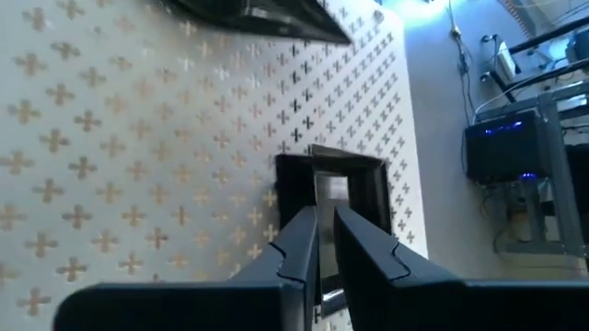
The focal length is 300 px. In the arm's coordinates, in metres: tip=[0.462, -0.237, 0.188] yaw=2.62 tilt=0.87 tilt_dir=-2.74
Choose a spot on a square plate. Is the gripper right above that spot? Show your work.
Square plate: pixel (332, 184)
Going straight down, the gripper lands at: (281, 224)
Gap right in the image ~ 0.019 m
Gap up in the image ~ 0.019 m
Image right, in the arm's axes = (cos(yaw), sin(yaw)) = (cos(2.62), sin(2.62)) = (-0.867, 0.498)
Image up, in the arm's axes = (-sin(yaw), cos(yaw)) = (-0.498, -0.867)
Move = gap right * image right + gap up * image up = 0.019 * (-0.867, 0.498) + 0.019 * (-0.498, -0.867) = (-0.026, -0.007) m
Goal = tip + move = (0.462, -0.237) + (-0.026, -0.007) = (0.436, -0.244) m
Length of the move = sqrt((-0.026)**2 + (-0.007)**2) = 0.027 m
Lined up (within 0.02 m)? 0.027 >= 0.02, so no
